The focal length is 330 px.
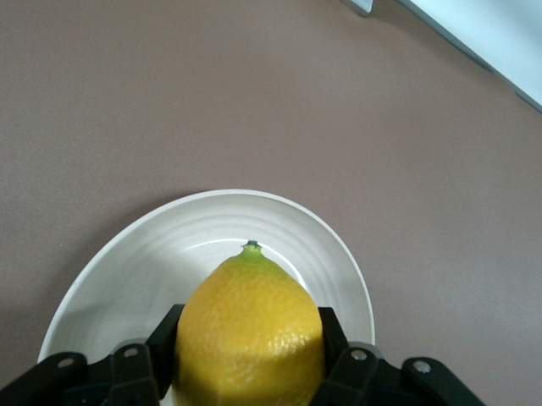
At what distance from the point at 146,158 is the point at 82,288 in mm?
80

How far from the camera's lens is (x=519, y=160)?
386 millimetres

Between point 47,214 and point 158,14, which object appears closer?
point 47,214

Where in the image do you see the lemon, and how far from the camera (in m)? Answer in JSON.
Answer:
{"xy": [251, 330], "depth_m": 0.113}

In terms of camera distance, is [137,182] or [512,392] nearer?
[137,182]

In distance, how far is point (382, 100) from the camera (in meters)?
0.29

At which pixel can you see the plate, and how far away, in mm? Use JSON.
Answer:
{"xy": [136, 279], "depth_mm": 175}

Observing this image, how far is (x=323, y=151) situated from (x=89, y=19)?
0.17 m

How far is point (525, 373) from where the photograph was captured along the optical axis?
35.1cm

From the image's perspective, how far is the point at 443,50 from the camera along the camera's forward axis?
336 millimetres

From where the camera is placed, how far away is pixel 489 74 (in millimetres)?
372

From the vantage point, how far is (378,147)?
28.1 centimetres

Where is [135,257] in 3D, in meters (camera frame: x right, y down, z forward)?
(-0.072, 0.027, 0.171)

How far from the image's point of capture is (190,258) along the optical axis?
191 millimetres

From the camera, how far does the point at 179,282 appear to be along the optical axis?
188 millimetres

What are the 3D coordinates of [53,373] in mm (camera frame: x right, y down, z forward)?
(-66, 50, 98)

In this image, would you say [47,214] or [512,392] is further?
[512,392]

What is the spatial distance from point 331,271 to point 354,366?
0.393 feet

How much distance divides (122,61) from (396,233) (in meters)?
0.24
